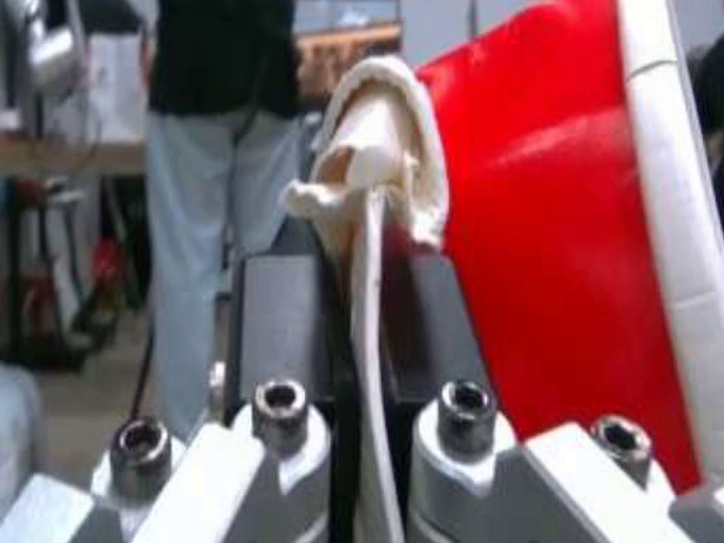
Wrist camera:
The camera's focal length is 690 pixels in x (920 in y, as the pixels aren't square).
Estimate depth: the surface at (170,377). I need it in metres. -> 1.587 metres
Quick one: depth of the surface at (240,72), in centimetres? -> 154.8 centimetres
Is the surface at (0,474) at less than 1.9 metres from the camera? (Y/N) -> Y
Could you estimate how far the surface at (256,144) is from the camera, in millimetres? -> 1629 millimetres
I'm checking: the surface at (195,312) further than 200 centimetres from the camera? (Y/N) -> N
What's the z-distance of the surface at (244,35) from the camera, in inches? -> 60.7 inches
